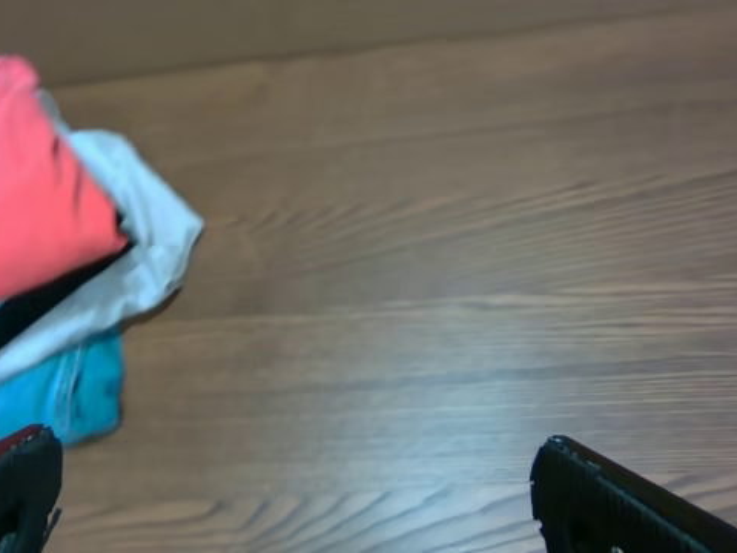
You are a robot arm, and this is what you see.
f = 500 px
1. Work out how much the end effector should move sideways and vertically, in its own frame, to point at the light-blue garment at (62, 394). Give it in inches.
8.0 inches to the left / 8.0 inches down
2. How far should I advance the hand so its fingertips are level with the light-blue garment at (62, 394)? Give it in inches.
10.5 inches
